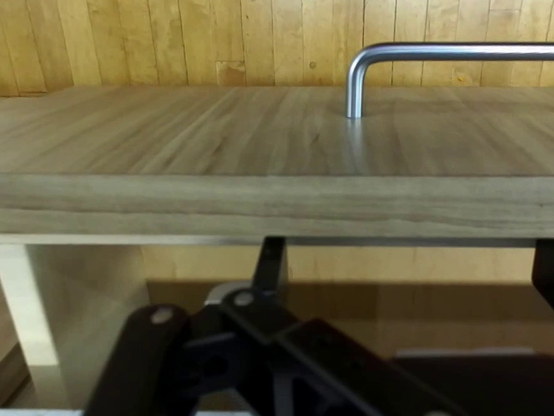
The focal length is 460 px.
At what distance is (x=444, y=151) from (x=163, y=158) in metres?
0.09

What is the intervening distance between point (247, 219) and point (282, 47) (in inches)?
31.65

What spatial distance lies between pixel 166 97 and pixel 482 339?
0.768ft

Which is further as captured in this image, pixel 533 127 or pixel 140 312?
pixel 533 127

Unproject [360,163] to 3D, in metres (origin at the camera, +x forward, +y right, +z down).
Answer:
(0.144, 0.026, -0.014)

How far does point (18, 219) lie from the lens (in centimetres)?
15.2

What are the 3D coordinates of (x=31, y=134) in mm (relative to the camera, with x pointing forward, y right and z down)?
(188, -94, -29)

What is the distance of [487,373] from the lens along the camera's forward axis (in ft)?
0.28

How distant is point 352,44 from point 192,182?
804mm

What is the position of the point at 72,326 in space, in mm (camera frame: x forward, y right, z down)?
(209, -87, 50)

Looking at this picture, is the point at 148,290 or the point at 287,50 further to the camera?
the point at 287,50

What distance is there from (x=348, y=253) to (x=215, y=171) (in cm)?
14.1

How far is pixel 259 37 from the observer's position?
88.1 centimetres

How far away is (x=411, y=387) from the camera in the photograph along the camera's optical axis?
7.5 cm

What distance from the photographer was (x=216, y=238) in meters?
0.15

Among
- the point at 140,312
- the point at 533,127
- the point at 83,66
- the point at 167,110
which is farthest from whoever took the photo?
the point at 83,66

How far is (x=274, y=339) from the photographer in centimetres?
9.4

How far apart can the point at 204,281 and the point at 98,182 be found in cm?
14.9

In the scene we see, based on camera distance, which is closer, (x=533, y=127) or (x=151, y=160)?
(x=151, y=160)

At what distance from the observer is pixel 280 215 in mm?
141

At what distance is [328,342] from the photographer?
0.296 ft

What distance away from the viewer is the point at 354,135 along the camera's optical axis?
0.17 metres

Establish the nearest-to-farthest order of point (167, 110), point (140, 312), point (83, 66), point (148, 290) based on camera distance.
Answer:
1. point (140, 312)
2. point (167, 110)
3. point (148, 290)
4. point (83, 66)
